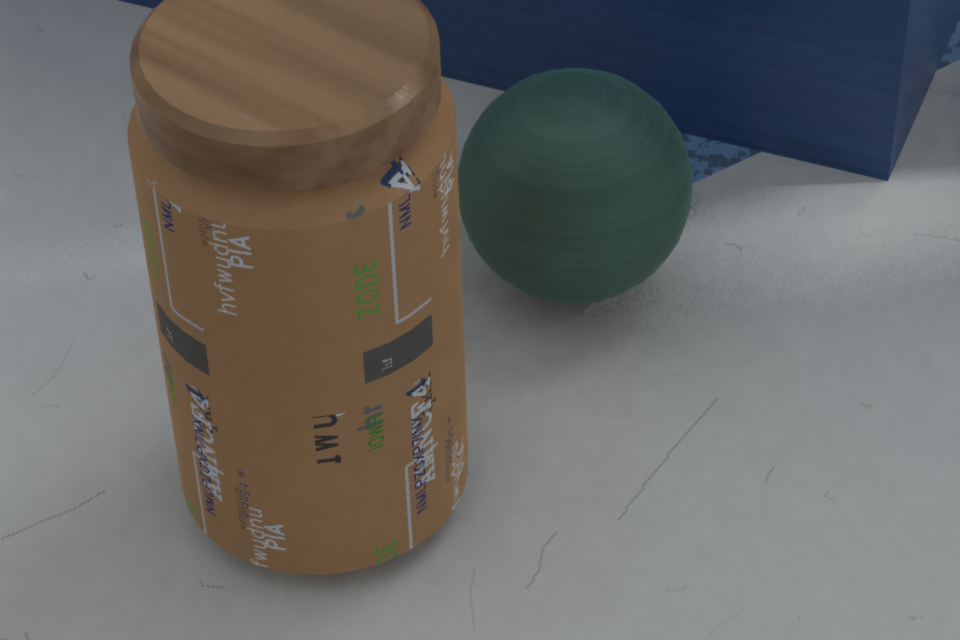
whats closer to the camera the surface at [384, 42] or the ball at [574, 185] -> The surface at [384, 42].
what depth is the jar at [304, 272] at -> 462 mm.
Estimate the real-world distance between the jar at [304, 272] and the ball at [574, 185]. -> 108 mm.
Tell me how far into the scene the surface at [250, 376] sits, measured from the camera. -> 483 mm.
which of the surface at [247, 445] and the surface at [11, 177] does the camera see from farther away -> The surface at [11, 177].
